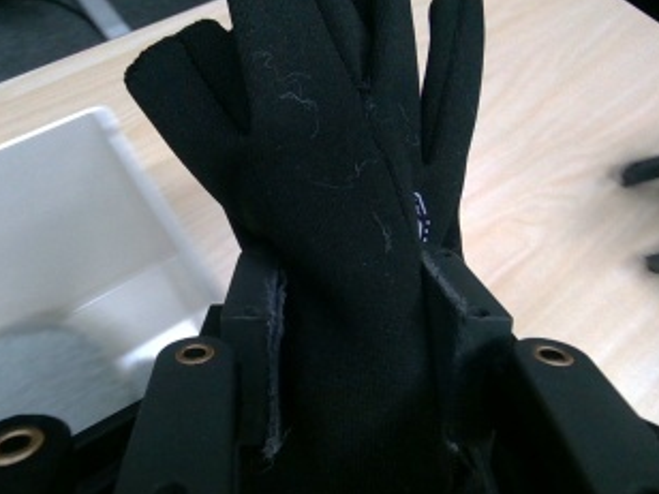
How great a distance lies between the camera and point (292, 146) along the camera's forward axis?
3.73 inches

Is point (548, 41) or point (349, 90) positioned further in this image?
point (548, 41)

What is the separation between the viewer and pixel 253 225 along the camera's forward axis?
0.335ft

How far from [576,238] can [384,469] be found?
35.2cm

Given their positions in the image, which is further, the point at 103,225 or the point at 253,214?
the point at 103,225

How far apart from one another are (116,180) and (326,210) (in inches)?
7.29

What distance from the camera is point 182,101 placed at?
102 mm

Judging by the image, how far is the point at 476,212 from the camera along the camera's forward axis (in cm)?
37.8

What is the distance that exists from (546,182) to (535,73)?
0.435 feet

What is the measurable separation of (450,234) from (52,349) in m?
0.266

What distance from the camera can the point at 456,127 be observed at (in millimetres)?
125

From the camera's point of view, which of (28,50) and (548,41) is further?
(28,50)

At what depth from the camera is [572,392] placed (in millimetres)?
65

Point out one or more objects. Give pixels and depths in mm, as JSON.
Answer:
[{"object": "glove", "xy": [336, 208], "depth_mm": 93}]

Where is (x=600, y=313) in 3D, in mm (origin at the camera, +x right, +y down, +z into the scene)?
(199, 49, 351)

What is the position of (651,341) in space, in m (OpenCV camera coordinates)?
(0.232, 0.068, 0.346)

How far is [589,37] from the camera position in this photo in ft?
1.642

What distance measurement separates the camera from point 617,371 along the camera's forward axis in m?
0.332
